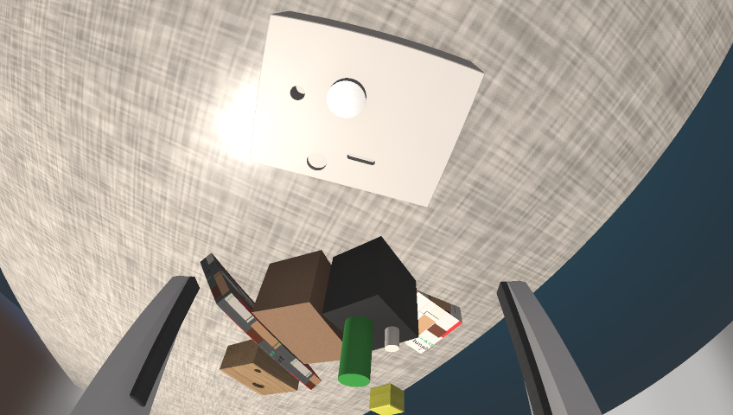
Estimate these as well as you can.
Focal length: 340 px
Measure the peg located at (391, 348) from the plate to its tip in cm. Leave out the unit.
1.8
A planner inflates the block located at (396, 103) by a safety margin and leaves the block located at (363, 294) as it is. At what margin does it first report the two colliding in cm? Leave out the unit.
6.7
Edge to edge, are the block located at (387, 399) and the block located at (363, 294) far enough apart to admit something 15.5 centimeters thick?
Yes
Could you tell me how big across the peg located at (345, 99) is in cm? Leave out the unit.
2.2
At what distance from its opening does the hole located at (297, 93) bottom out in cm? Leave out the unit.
1.4
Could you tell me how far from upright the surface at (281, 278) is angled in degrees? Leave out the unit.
0
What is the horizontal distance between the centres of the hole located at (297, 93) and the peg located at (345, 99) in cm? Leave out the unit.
3.0
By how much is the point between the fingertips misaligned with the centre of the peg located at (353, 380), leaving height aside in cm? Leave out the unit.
15.9
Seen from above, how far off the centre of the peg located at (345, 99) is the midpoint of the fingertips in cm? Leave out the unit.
2.2
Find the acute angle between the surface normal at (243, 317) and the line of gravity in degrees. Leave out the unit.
42
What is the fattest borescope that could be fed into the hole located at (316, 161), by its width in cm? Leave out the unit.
1.3
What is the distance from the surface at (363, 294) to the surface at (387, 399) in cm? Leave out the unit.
30.0
